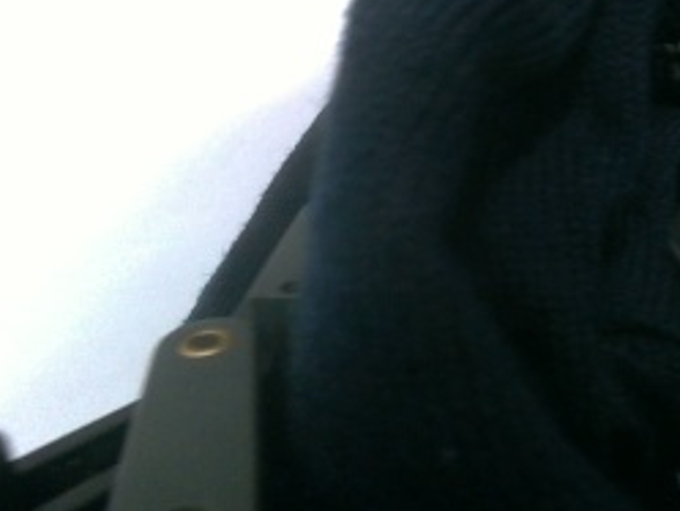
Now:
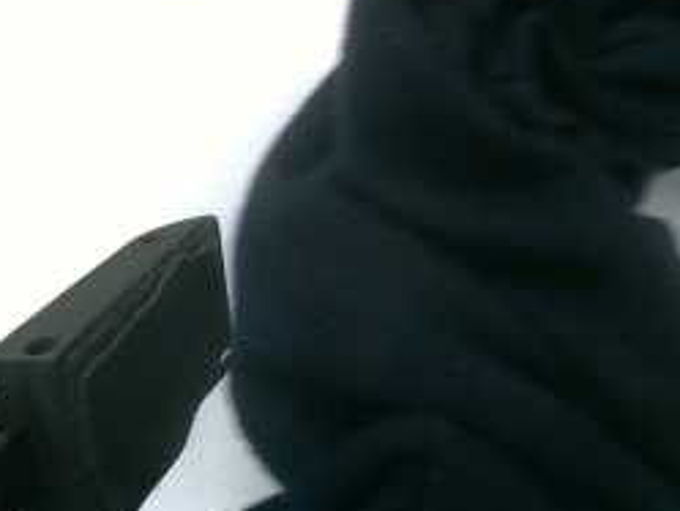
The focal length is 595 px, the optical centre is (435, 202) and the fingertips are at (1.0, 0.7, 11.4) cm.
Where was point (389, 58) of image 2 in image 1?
[413, 318]
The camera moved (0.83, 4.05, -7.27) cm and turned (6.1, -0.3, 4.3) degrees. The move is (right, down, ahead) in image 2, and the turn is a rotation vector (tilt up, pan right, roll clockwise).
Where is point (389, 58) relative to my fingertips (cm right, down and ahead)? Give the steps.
Match in image 1: (413, 318)
Lens distortion: small
Without the rotation = (413, 318) rotated by (-6.1, 0.3, -4.3) degrees = (427, 387)
Disparity in y = 387 - 58 = 329 px
Pixels from centre = 387 - 202 = 185 px
Depth = (focal length * move down - pixels from centre * move ahead) / disparity = (595 * 4.05 - 185 * (-7.27)) / 329 = (2409.75 - (-1344.95)) / 329 = 3754.7 / 329 = 11.4 cm
Right of the camera = (x - centre x) * depth / focal length = (389 - 435) * 11.4 / 595 = -0.9 cm
Down from the camera = (y - centre y) * depth / focal length = (58 - 202) * 11.4 / 595 = -2.8 cm
Offset = (right, down, depth) - fingertips = (-0.9, -2.8, 11.4) - (1.0, 0.7, 11.4) = (-1.9, -3.5, 0.0) cm
Between the fingers? no
